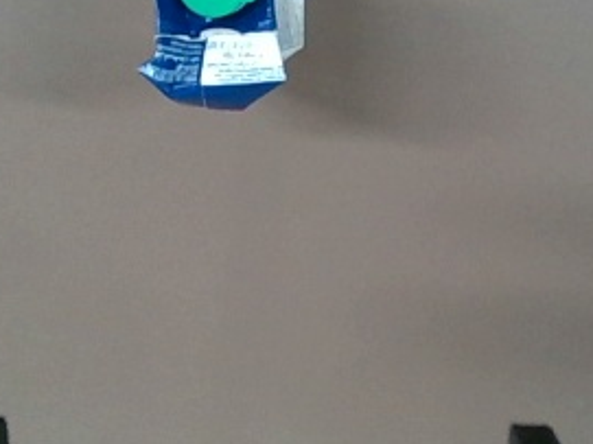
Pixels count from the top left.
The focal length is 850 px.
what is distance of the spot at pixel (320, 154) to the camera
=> 56.2 centimetres
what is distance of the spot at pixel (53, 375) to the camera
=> 61.8 centimetres
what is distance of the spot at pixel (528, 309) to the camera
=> 58.8 centimetres
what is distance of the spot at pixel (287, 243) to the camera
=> 58.2 centimetres
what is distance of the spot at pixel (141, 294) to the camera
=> 59.7 centimetres
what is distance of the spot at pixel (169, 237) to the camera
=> 58.4 centimetres
